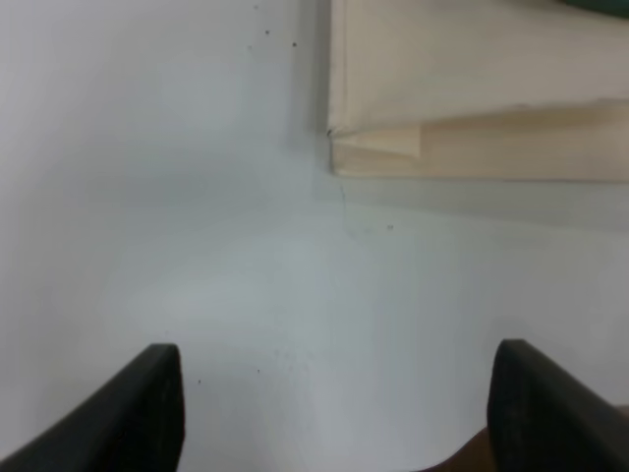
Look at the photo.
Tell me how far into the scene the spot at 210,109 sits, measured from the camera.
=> 16.7 in
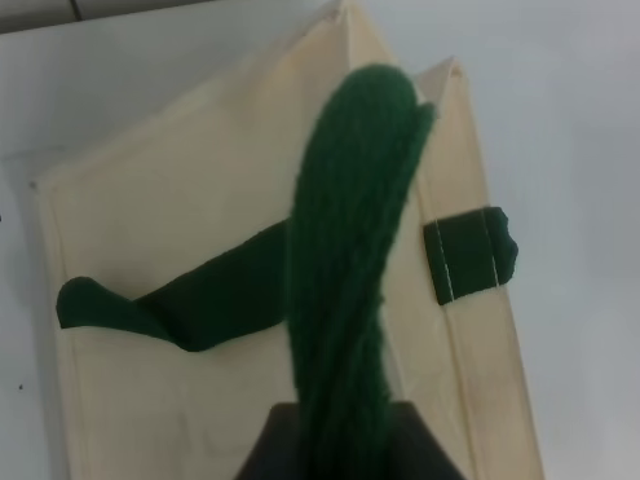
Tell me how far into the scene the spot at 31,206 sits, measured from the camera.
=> 18.4 in
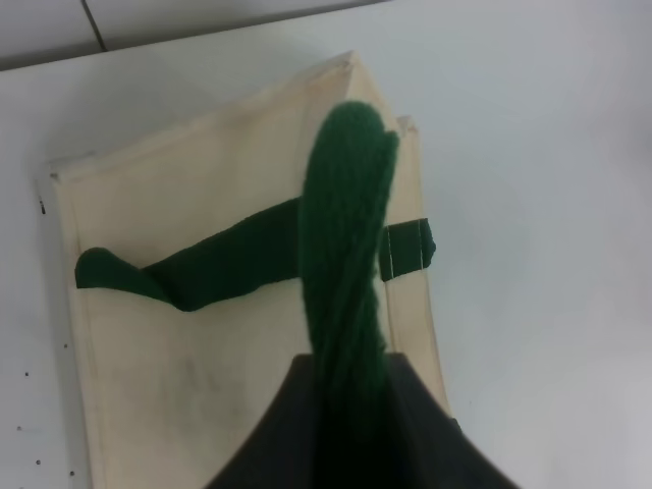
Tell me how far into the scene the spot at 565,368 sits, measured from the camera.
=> 18.2 in
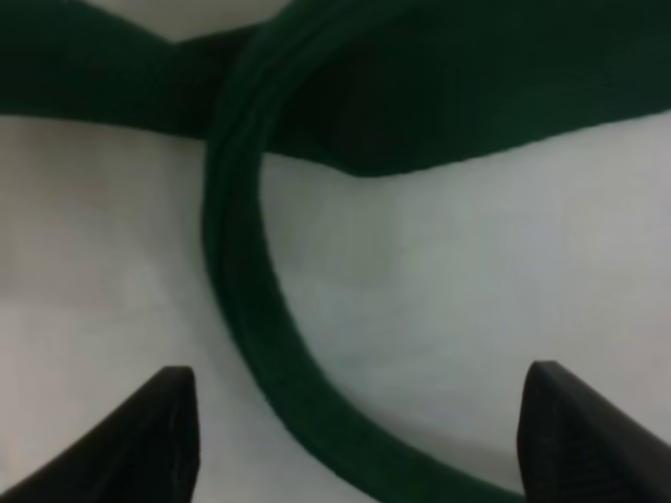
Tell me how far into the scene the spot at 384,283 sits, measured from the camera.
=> 6.9 in
